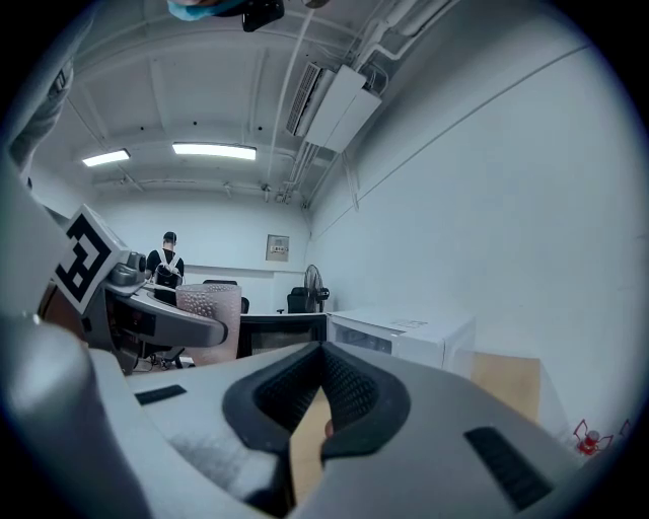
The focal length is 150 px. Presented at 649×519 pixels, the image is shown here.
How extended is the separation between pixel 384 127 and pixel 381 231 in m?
1.224

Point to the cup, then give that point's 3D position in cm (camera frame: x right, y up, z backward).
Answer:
(225, 305), at (-10.0, -4.2, -13.6)

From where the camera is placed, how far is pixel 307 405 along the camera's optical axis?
0.273 feet

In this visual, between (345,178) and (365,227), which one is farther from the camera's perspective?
(345,178)

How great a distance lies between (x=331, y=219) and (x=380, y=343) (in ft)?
6.660

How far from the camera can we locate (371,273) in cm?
144.2

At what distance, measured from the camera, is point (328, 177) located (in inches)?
98.20

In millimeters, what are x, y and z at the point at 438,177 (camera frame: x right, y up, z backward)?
(783, 593, -830)

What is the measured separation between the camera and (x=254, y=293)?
9.026ft

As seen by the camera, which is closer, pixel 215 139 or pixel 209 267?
pixel 215 139

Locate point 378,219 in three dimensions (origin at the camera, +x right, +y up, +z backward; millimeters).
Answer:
(516, 426, -1390)

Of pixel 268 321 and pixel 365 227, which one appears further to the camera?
pixel 365 227

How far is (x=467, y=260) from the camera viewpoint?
674 mm

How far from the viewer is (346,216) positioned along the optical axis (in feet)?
6.399

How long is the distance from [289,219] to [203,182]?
1.876 metres

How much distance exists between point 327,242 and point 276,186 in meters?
1.611

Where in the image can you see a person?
(165, 265)

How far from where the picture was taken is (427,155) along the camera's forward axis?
0.888 m

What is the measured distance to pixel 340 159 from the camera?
213.0 centimetres
